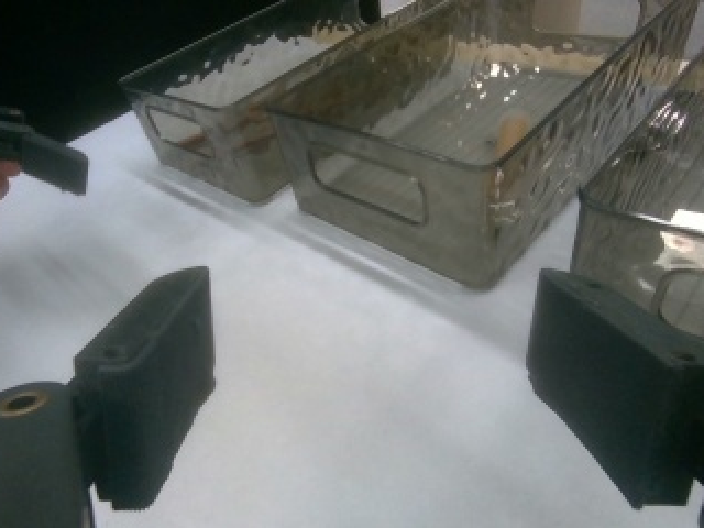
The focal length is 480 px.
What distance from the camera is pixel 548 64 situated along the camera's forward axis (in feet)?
1.37

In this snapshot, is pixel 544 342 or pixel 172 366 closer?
pixel 172 366

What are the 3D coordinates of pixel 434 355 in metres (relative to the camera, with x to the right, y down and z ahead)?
(0.039, 0.043, 0.228)

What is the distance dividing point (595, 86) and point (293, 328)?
19.7 centimetres

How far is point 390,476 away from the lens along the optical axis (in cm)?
18.9

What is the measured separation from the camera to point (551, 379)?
0.309 feet

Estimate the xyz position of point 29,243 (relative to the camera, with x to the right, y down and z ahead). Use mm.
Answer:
(-254, -16, 362)

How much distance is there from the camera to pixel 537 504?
0.17m

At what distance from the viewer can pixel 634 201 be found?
24.5 cm

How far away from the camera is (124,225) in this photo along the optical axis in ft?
1.18

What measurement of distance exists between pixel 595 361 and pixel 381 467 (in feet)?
0.43

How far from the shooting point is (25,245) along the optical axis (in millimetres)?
361

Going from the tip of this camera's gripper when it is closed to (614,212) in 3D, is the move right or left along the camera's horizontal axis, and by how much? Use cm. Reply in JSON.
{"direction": "right", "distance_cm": 8.7}

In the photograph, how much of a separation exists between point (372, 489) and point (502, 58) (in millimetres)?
398

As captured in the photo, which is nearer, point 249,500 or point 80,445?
point 80,445

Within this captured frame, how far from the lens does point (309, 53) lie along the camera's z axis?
1.684 feet

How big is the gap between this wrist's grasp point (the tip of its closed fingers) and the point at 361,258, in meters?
0.17

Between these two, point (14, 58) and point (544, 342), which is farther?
point (14, 58)

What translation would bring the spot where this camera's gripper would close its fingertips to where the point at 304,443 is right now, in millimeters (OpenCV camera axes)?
(-23, 71, 92)

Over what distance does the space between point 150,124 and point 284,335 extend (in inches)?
9.21

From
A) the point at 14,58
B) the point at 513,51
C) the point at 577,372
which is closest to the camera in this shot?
the point at 577,372

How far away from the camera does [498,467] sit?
186 mm

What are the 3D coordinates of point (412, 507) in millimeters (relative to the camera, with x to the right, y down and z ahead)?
(22, 91, 180)

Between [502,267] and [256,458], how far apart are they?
0.15m

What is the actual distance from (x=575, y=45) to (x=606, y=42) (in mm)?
23

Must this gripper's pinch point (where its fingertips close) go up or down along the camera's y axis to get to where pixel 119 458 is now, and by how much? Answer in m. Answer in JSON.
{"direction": "down", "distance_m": 0.021}

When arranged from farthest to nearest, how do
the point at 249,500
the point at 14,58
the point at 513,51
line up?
the point at 14,58 → the point at 513,51 → the point at 249,500
